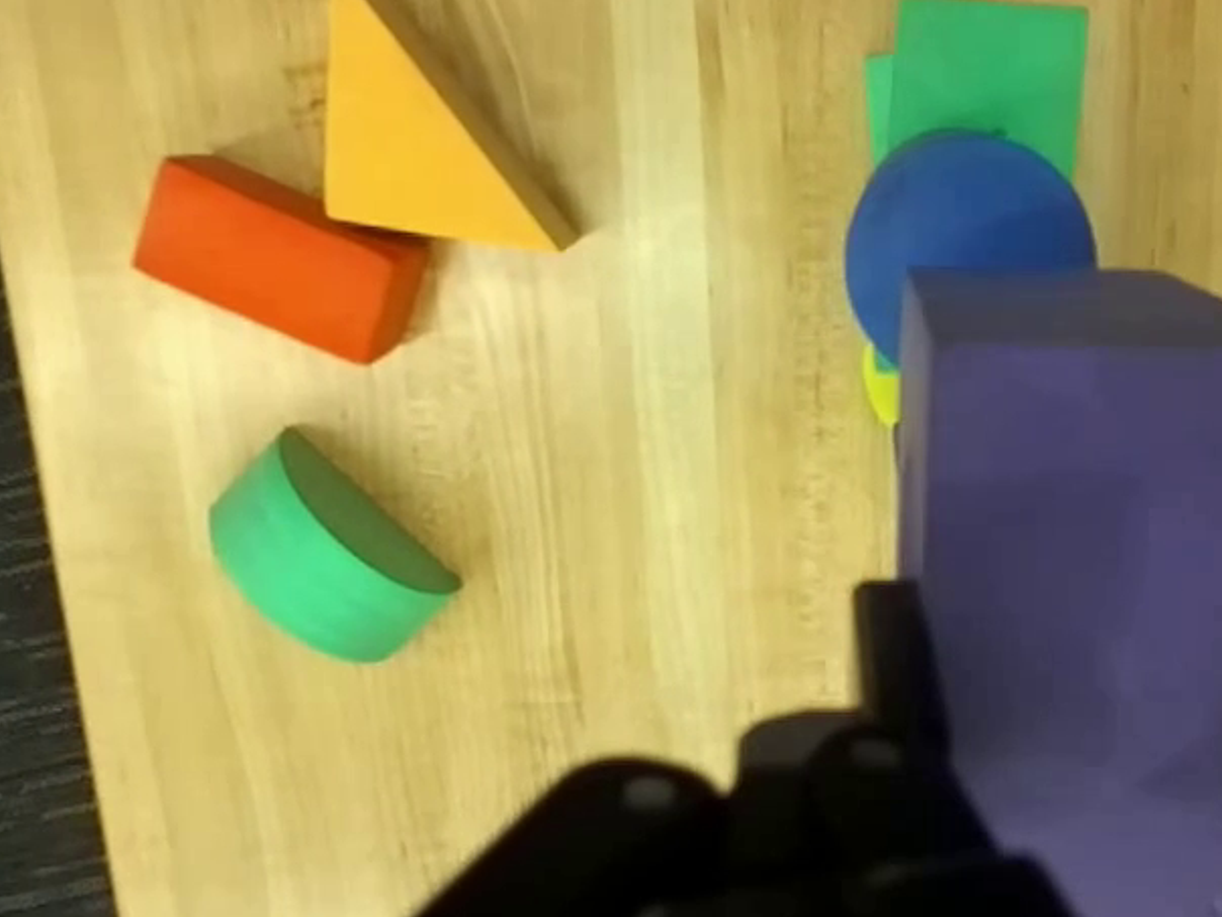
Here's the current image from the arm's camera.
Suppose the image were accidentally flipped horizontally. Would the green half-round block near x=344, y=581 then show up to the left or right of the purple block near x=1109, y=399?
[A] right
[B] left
[A]
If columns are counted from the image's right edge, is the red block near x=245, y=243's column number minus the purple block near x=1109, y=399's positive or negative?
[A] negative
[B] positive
[B]
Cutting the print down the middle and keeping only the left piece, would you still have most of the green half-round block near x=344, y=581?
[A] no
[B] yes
[B]
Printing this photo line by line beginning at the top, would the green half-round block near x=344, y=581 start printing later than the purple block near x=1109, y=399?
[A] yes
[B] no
[A]
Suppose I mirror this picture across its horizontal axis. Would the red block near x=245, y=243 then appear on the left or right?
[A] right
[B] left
[B]
